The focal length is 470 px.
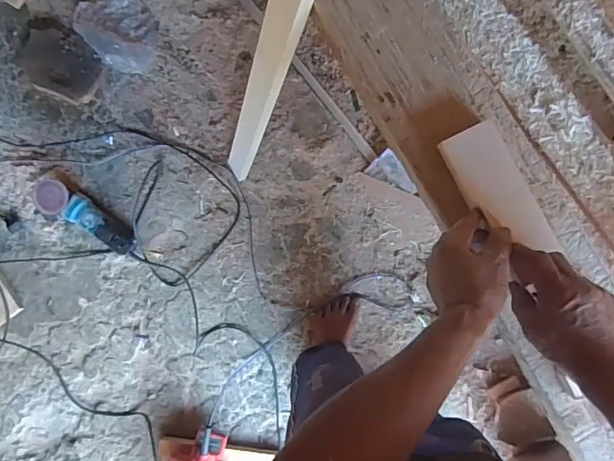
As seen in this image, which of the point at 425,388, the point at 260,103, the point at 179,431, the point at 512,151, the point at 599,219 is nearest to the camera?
the point at 425,388

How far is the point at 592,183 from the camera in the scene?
669mm

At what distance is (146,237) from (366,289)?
603 millimetres

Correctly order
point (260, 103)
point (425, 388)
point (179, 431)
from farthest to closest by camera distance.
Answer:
point (179, 431), point (260, 103), point (425, 388)

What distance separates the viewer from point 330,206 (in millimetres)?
1270

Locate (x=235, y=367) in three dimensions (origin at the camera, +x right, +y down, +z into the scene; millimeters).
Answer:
(-190, 361, 1248)

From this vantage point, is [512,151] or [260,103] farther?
[260,103]

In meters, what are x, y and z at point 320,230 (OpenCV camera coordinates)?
(0.035, 0.001, 1.265)

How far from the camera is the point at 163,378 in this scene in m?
1.26

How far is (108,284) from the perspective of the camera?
1273mm

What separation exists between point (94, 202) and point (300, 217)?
1.840 feet

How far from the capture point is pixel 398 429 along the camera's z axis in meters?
0.36

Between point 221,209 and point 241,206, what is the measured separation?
0.187ft

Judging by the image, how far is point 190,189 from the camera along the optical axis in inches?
50.65

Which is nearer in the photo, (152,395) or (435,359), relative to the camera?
(435,359)

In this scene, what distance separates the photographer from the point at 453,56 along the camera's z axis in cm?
59.5

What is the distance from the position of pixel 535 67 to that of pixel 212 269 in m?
0.89

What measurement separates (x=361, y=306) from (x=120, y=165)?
2.486ft

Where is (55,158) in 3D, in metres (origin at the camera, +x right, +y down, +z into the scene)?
(-0.689, -0.198, 1.283)

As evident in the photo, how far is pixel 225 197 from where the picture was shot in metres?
1.28

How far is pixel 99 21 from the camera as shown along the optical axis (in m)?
1.30

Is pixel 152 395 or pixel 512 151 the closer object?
pixel 512 151

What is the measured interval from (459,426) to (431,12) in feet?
2.20
